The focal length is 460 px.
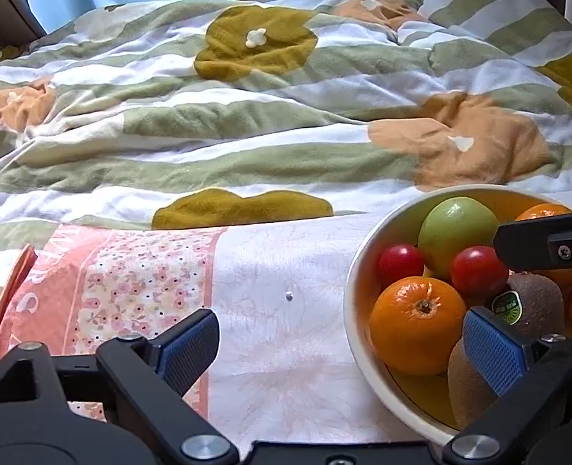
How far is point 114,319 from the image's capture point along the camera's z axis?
1.061 feet

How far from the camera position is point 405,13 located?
3.313 feet

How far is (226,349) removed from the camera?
299 millimetres

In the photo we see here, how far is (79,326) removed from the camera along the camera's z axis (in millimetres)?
322

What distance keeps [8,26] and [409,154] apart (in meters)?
1.36

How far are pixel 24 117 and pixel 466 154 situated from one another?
877 millimetres

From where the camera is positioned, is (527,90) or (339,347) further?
(527,90)

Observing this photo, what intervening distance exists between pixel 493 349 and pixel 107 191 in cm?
71.0

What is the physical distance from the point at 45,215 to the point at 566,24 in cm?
115.9

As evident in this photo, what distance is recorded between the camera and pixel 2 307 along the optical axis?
31.9 centimetres

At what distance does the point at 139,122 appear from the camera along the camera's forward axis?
773 mm

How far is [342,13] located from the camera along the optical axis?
3.224 feet

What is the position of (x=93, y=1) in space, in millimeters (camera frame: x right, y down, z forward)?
(-678, -765, 1317)

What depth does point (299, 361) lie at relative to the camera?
286 millimetres

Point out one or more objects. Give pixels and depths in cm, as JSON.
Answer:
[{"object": "floral cloth", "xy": [152, 283], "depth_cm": 34.0}, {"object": "white bowl", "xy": [358, 277], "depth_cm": 28.1}, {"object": "striped flowered quilt", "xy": [256, 93], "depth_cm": 79.8}, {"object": "green apple", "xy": [456, 234], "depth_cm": 27.2}]

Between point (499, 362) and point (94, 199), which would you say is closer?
point (499, 362)

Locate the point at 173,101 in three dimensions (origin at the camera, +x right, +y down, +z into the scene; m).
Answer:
(-0.214, -0.242, 0.815)

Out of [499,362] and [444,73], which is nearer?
[499,362]
